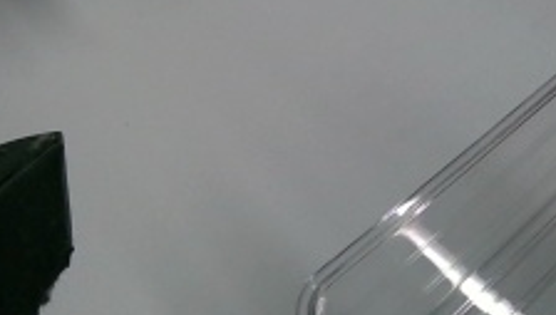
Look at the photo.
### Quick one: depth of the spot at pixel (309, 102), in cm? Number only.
22

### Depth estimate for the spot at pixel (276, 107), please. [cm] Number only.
23

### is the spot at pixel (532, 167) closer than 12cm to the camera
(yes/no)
no

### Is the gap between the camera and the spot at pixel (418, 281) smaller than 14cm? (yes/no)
no

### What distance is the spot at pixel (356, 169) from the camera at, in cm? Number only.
20

